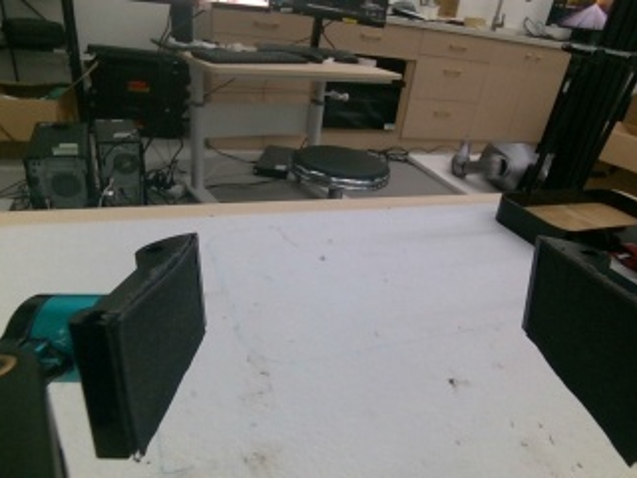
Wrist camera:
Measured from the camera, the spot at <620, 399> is 72 mm away.
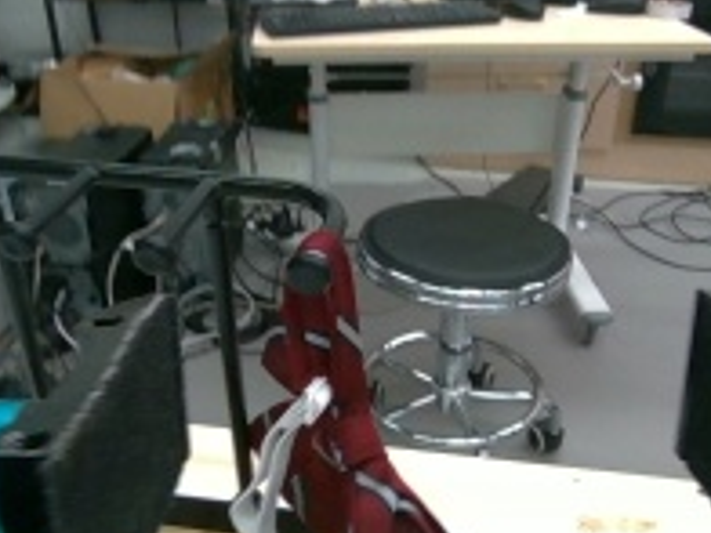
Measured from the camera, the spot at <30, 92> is 3031 mm away.
